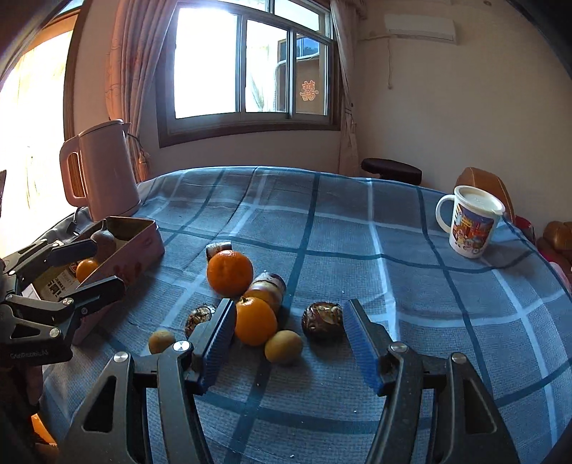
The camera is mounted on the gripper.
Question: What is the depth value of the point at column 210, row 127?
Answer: roughly 1.161 m

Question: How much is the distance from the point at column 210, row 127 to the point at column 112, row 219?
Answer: roughly 1.122 m

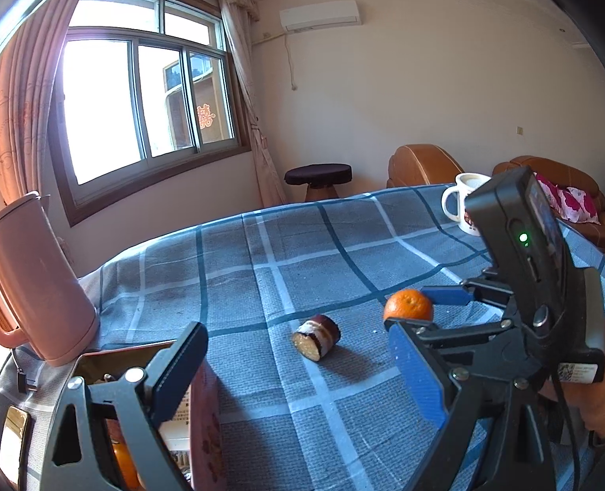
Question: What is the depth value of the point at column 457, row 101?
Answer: roughly 1.742 m

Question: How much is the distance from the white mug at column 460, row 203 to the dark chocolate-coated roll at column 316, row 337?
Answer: roughly 0.370 m

